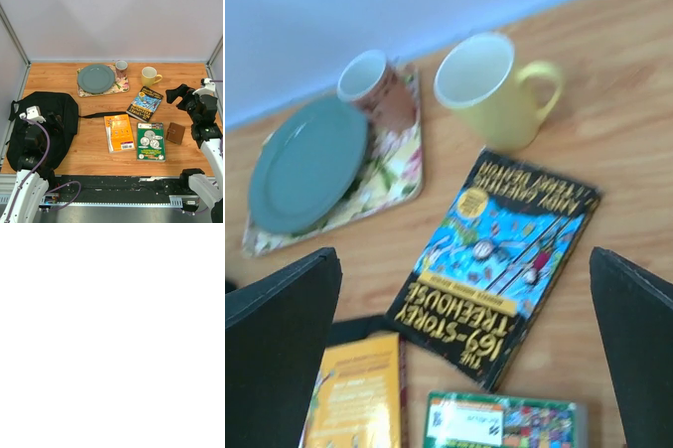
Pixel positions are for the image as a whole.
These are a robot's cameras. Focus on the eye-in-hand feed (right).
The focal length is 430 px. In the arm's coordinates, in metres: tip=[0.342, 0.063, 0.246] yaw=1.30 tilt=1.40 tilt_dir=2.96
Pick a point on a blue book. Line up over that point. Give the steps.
Blue book: at (499, 244)
Going straight down, the gripper lands at: (602, 357)
Error right in the image: about -0.073 m
Error up in the image: about 0.102 m
Image right, in the arm's axes = (cos(yaw), sin(yaw)) = (cos(1.30), sin(1.30)) = (0.267, 0.964)
Image up, in the arm's axes = (-sin(yaw), cos(yaw)) = (-0.964, 0.267)
Move = error right * image right + error up * image up = -0.073 * (0.267, 0.964) + 0.102 * (-0.964, 0.267) = (-0.118, -0.043) m
Target = tip + move = (0.342, 0.063) + (-0.118, -0.043) = (0.224, 0.020) m
Distance to move = sqrt((-0.118)^2 + (-0.043)^2) = 0.126 m
Lined up before the move (within 0.02 m)? 0.126 >= 0.02, so no
